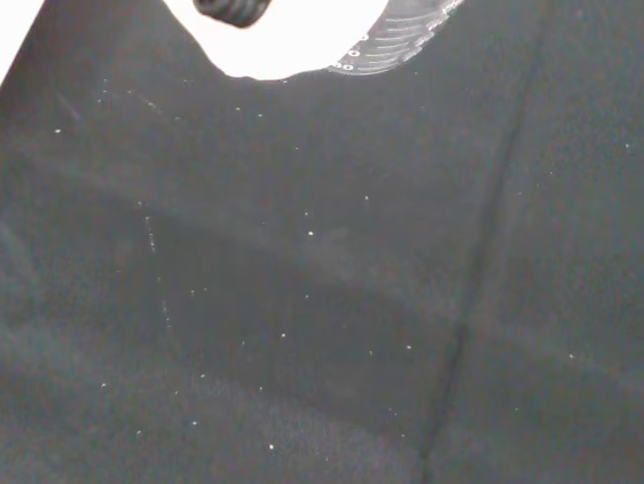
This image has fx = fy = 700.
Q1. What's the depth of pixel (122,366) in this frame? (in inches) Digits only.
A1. 12.3

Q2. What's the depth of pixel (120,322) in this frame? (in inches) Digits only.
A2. 12.4

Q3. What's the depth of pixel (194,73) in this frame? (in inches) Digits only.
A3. 13.7

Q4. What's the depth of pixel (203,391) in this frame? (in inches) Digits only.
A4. 12.5

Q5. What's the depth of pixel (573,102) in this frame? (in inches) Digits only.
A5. 15.4

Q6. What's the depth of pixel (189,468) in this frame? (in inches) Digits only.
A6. 12.2

